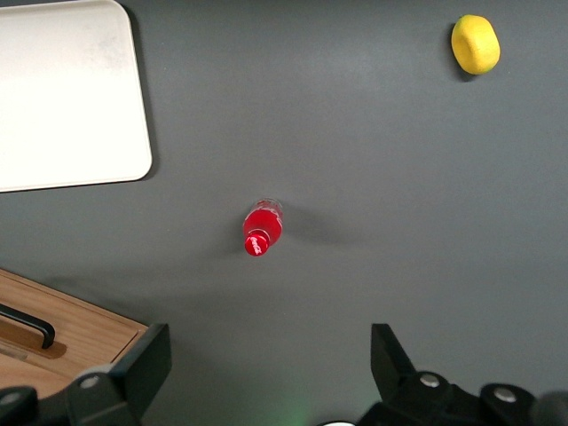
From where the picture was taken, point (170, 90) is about 531 millimetres away.
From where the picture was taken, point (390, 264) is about 585 millimetres away.
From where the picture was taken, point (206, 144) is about 547 millimetres away.
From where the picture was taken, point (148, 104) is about 535 millimetres away.
